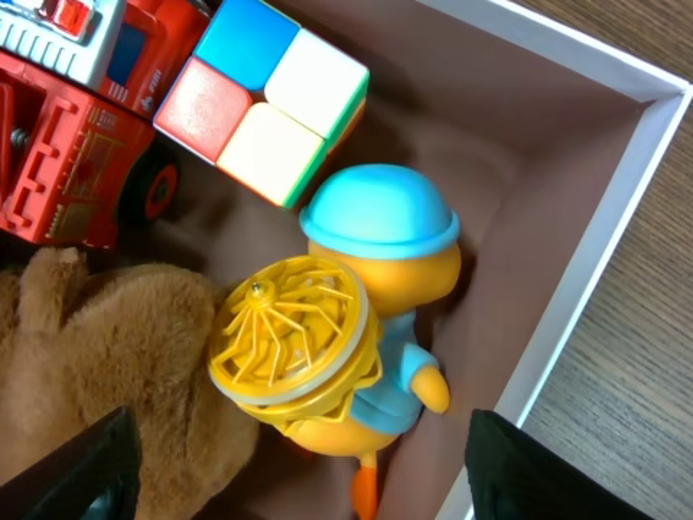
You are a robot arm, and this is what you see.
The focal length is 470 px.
Along the horizontal axis of the image, is the brown plush toy left or right of the coloured cube at (272,158)?
Left
Would a finger opening of 1 centimeter be wide enough for the coloured cube at (272,158)? Yes or no?
No
To get the brown plush toy to the coloured cube at (272,158), which way does it have to go in the frame: down or up?
Up
